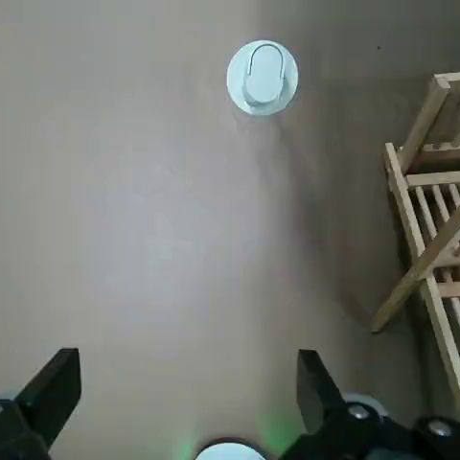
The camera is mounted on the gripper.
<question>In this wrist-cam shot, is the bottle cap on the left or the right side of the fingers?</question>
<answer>right</answer>
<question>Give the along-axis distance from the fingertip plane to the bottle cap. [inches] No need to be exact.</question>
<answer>6</answer>
